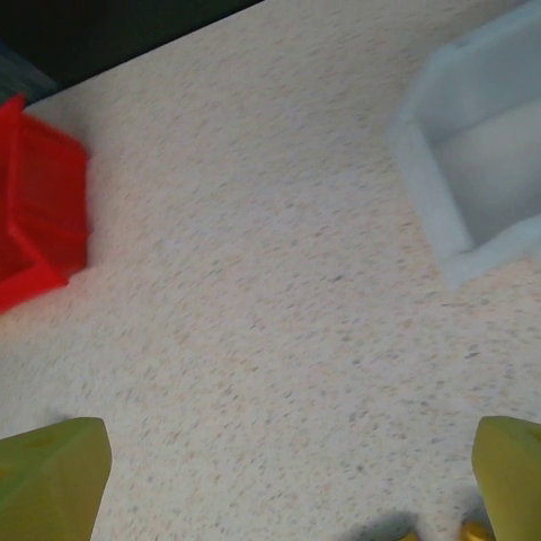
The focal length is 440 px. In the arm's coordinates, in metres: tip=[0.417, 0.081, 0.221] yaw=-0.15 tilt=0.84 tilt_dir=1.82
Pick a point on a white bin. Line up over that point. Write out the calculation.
White bin: at (529, 169)
Where the gripper would land: (424, 418)
Error right in the picture: about 0.081 m
Error up in the picture: about 0.153 m
Picture right, in the arm's axes = (cos(yaw), sin(yaw)) = (cos(-0.15), sin(-0.15)) = (0.989, -0.149)
Picture up, in the arm's axes = (-sin(yaw), cos(yaw)) = (0.149, 0.989)
Move = error right * picture right + error up * picture up = 0.081 * (0.989, -0.149) + 0.153 * (0.149, 0.989) = (0.103, 0.139) m
New position = tip + move = (0.417, 0.081) + (0.103, 0.139) = (0.520, 0.220) m
Distance to move = sqrt(0.103^2 + 0.139^2) = 0.173 m
Lined up already (within 0.02 m)? 0.173 >= 0.02, so no
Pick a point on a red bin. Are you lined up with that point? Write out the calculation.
Red bin: at (17, 214)
Where the gripper would land: (424, 418)
Error right in the picture: about -0.304 m
Error up in the picture: about 0.166 m
Picture right, in the arm's axes = (cos(yaw), sin(yaw)) = (cos(-0.15), sin(-0.15)) = (0.989, -0.149)
Picture up, in the arm's axes = (-sin(yaw), cos(yaw)) = (0.149, 0.989)
Move = error right * picture right + error up * picture up = -0.304 * (0.989, -0.149) + 0.166 * (0.149, 0.989) = (-0.276, 0.209) m
New position = tip + move = (0.417, 0.081) + (-0.276, 0.209) = (0.141, 0.290) m
Distance to move = sqrt((-0.276)^2 + 0.209^2) = 0.346 m
Lined up (within 0.02 m)? 0.346 >= 0.02, so no
